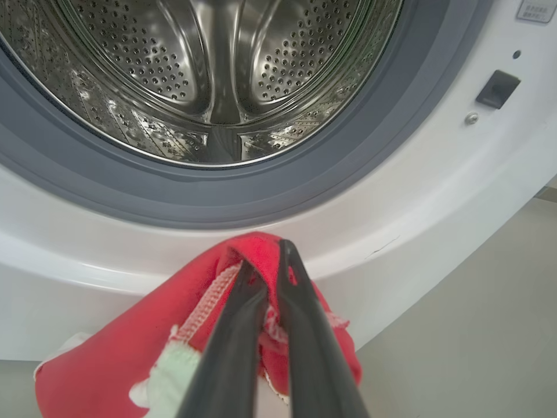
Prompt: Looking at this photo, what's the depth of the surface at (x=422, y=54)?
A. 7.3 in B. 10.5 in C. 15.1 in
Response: A

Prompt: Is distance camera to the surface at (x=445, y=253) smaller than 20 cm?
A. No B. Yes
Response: A

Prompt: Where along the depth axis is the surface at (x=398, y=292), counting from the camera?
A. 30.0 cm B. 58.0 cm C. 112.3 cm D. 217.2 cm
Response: A

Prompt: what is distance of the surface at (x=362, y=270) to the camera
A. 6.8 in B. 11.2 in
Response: B

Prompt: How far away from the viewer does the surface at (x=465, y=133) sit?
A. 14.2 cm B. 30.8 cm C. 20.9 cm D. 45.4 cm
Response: C

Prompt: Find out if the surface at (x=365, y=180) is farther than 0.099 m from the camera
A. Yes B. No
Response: A

